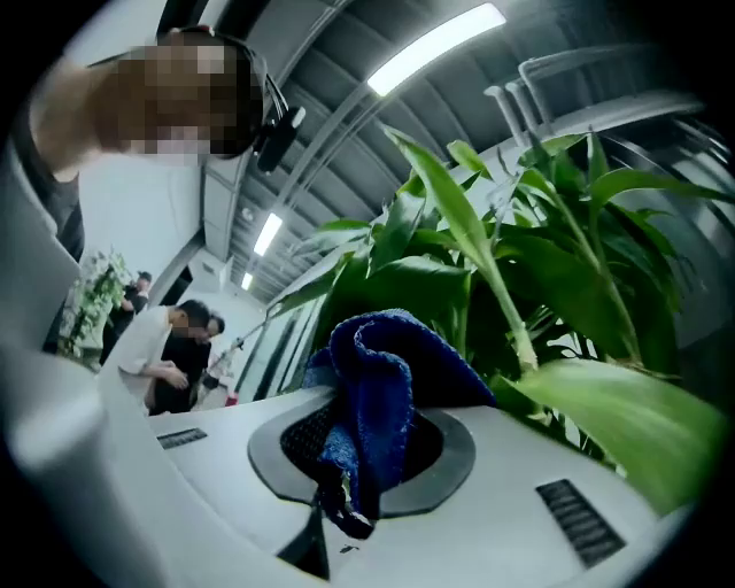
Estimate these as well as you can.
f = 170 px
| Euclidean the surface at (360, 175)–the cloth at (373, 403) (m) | 2.49 |
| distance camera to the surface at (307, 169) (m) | 2.05 |
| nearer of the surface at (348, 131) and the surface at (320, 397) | surface at (320, 397) |
